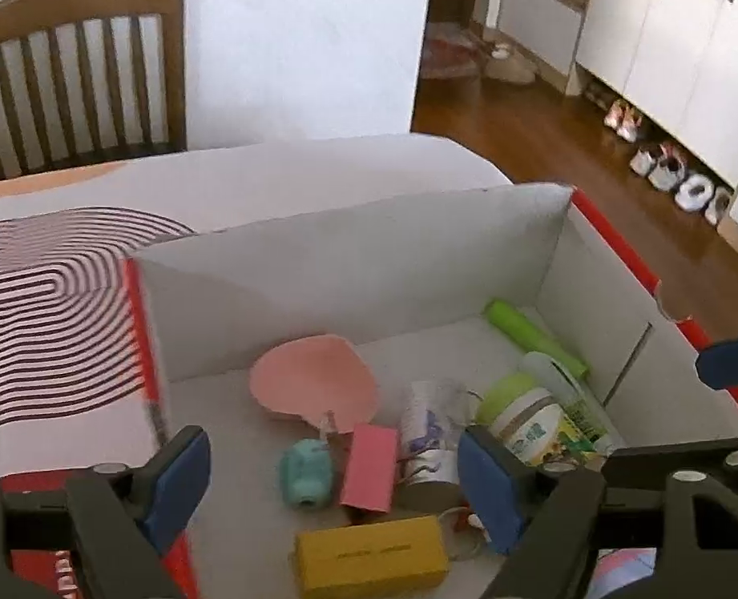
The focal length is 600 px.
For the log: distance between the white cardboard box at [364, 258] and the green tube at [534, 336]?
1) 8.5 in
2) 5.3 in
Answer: 2)
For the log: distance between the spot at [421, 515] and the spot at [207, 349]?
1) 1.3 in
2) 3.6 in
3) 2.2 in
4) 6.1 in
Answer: 4)
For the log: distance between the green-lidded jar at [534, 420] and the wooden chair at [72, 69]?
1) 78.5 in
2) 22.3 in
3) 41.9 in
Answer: 3)
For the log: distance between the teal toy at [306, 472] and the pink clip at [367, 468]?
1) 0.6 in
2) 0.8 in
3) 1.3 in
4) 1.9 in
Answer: 3)
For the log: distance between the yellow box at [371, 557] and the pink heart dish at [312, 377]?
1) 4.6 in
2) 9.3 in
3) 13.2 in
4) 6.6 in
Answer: 1)
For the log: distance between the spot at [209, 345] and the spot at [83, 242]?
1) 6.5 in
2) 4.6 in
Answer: 1)
